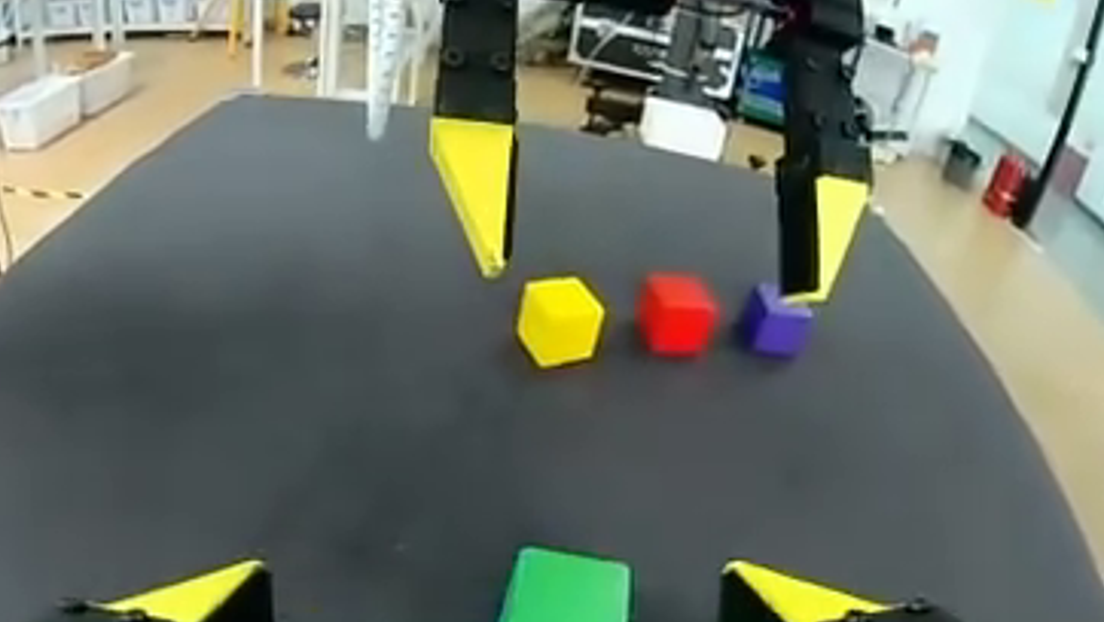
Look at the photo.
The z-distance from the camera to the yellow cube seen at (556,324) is 30.8 centimeters.
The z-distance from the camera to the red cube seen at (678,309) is 33.0 centimeters.
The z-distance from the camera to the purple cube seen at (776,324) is 34.6 centimeters.
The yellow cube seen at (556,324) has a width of 4.1 centimeters.
